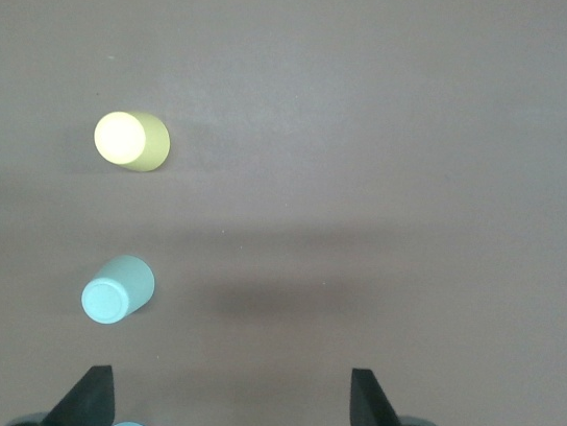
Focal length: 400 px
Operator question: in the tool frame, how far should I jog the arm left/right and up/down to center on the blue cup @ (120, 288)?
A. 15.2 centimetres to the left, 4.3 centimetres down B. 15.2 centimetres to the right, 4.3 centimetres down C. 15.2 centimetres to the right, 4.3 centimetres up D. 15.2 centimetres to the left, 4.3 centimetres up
A
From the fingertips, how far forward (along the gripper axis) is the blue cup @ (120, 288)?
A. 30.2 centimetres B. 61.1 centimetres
A
